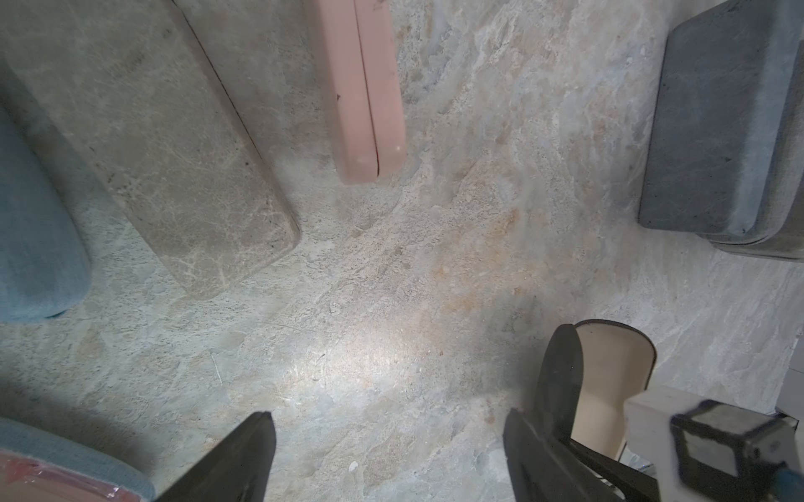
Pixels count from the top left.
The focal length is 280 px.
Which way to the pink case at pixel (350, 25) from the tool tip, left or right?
left
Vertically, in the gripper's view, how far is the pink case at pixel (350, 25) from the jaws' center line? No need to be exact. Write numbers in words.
up twelve centimetres
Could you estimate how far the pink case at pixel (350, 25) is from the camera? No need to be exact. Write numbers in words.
eleven centimetres
